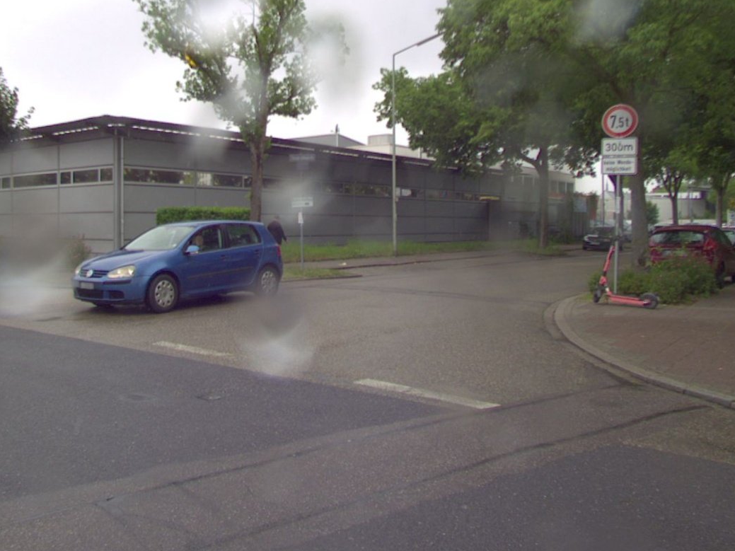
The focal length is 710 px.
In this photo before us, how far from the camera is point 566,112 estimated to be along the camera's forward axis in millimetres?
30871

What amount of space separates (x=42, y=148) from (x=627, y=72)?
75.5 ft

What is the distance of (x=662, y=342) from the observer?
939cm

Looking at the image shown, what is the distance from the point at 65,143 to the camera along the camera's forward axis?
26.4 metres

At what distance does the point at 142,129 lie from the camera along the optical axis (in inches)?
990

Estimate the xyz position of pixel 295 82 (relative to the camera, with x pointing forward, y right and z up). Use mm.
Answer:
(18834, -1953, 5105)

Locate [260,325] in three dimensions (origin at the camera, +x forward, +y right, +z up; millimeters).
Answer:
(9791, -1488, -679)

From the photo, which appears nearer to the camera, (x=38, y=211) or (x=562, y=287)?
(x=562, y=287)

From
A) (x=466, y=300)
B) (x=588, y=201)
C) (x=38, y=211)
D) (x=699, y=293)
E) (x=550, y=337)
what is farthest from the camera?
(x=588, y=201)

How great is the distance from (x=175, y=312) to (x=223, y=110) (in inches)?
380

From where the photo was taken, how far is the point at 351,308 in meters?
11.7

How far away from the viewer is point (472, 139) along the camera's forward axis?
29809 millimetres

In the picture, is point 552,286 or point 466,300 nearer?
point 466,300

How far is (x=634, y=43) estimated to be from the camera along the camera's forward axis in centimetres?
1205

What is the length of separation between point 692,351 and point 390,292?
667 cm

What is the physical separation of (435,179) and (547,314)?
32902mm

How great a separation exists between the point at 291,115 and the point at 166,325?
13038 mm

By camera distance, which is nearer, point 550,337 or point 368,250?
point 550,337

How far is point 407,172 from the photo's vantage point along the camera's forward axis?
1631 inches

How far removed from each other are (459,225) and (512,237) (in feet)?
14.2

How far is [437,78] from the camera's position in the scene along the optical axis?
3199 cm

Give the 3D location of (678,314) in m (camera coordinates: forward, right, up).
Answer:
(11.83, 4.78, -0.55)

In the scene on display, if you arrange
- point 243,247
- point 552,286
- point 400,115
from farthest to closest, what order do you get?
1. point 400,115
2. point 552,286
3. point 243,247
